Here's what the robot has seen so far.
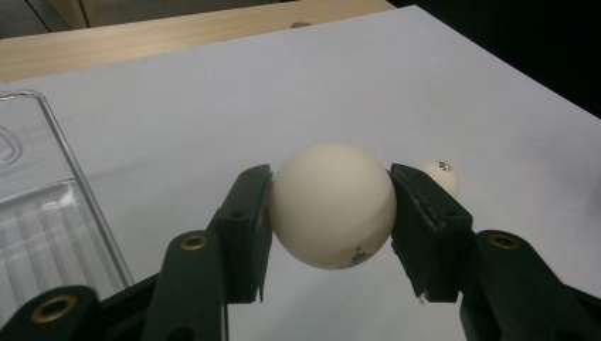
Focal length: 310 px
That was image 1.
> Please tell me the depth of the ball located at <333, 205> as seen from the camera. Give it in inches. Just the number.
2.7
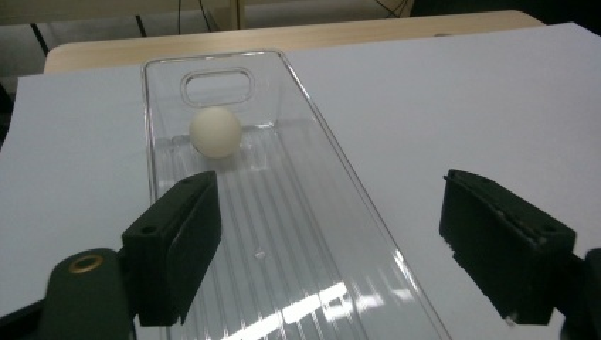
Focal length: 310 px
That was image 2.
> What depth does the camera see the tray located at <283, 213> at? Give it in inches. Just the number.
8.9
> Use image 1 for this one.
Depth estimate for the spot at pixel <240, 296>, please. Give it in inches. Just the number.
2.8
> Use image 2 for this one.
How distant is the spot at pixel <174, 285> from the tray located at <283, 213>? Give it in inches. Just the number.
6.3
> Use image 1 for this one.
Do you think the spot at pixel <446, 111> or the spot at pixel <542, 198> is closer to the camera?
spot at pixel <542, 198>
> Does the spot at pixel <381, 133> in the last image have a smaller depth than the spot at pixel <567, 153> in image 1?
Yes.
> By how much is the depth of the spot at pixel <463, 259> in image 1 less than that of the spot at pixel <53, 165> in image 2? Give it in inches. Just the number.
6.6
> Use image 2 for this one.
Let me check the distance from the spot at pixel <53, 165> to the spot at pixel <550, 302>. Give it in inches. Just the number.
11.8
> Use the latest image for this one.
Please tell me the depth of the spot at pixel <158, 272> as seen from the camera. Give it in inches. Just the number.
2.6
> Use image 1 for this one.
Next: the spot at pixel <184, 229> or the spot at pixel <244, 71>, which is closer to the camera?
spot at pixel <184, 229>
